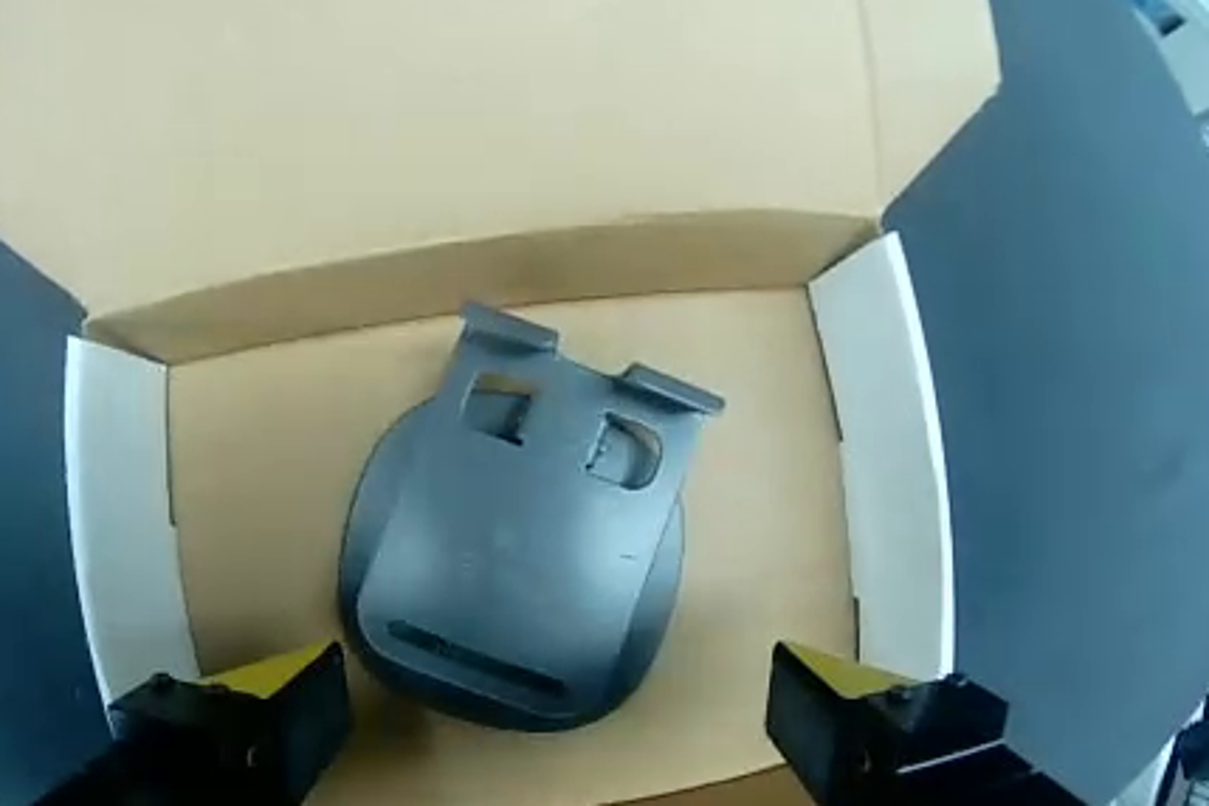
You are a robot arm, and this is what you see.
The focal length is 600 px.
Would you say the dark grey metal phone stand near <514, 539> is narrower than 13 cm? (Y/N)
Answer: Y
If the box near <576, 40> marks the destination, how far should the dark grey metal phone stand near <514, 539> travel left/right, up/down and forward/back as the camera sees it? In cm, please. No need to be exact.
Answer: 1 right / 10 up / 3 back
